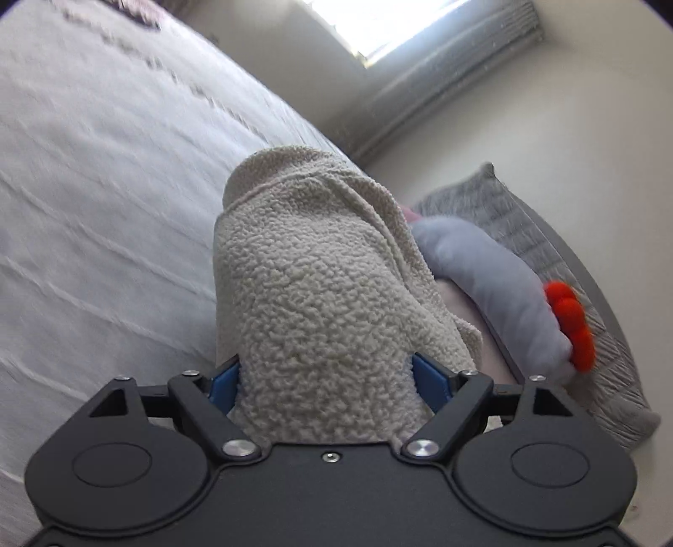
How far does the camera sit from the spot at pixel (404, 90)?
194.6cm
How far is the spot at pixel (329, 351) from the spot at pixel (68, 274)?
19.7cm
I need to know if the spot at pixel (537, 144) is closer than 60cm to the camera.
No
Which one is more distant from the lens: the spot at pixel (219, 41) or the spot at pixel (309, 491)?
The spot at pixel (219, 41)
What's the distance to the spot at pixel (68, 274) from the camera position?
16.7cm
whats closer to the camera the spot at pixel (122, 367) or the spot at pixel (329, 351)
The spot at pixel (329, 351)
